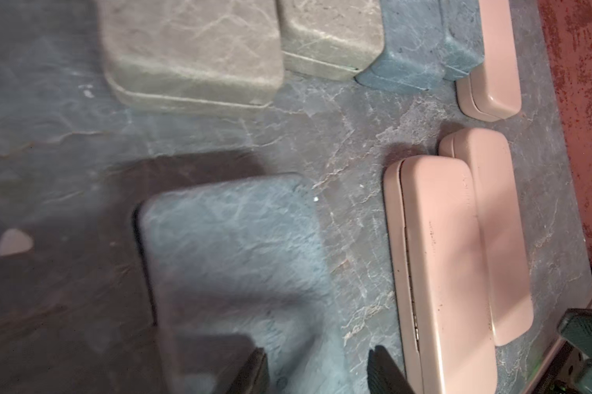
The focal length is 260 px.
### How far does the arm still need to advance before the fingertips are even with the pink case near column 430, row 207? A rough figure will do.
0.09 m in the pointing direction.

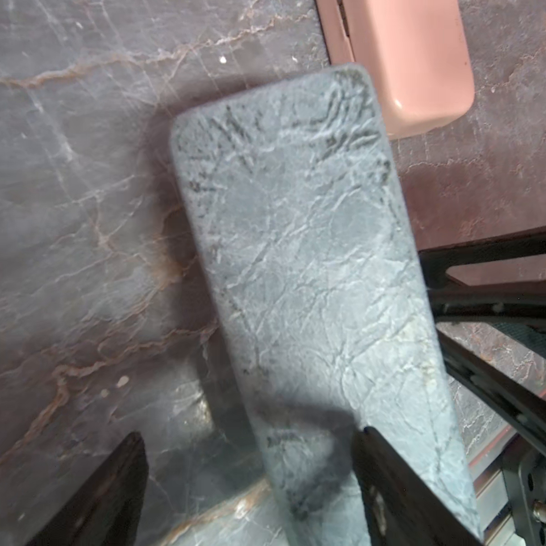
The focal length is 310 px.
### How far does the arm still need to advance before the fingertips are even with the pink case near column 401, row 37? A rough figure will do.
0.10 m in the pointing direction.

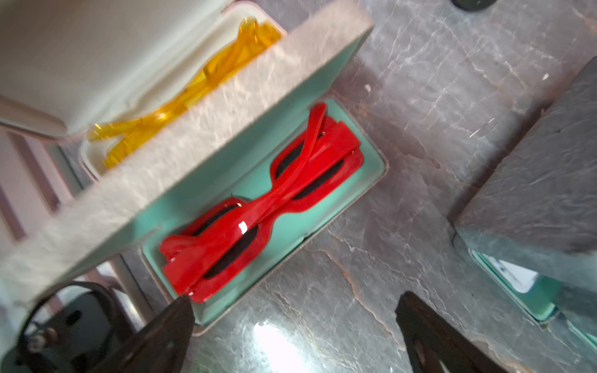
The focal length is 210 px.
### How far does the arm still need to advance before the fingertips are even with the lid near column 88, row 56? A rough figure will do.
0.07 m in the pointing direction.

